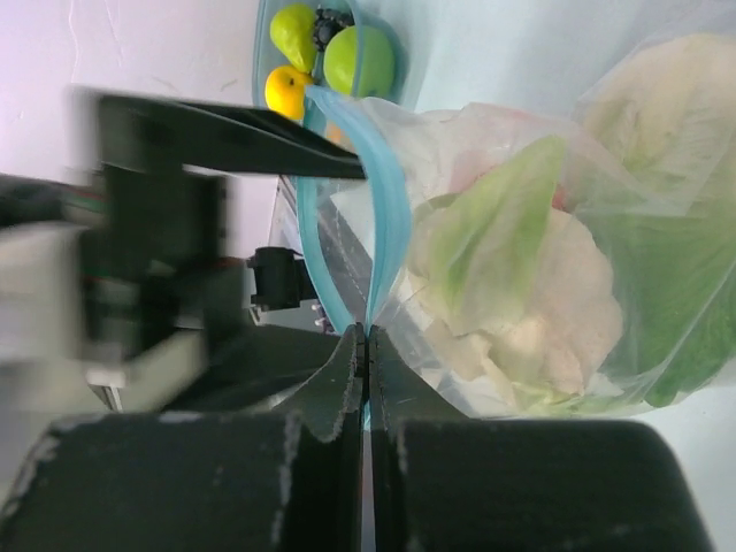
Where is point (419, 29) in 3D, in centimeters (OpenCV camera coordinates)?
(4.7, -26.0, 47.8)

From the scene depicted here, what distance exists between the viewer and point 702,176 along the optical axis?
0.769 ft

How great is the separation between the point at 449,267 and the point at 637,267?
11.1 centimetres

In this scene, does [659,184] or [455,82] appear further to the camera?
[455,82]

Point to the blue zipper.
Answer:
(385, 207)

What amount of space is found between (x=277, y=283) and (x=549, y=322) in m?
0.44

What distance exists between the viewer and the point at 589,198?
0.26 m

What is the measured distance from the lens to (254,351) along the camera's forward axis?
0.22 meters

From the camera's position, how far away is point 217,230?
0.20m

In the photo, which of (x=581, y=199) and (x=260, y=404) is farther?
(x=581, y=199)

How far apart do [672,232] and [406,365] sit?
215mm

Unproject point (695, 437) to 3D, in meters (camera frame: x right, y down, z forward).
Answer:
(0.197, 0.102, 0.273)

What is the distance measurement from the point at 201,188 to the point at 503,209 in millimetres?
141

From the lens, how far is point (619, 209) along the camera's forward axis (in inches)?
10.05

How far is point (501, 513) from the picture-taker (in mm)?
30

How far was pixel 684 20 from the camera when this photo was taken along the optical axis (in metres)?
0.26

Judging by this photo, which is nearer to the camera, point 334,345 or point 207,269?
point 207,269

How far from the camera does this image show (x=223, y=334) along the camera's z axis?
8.51 inches
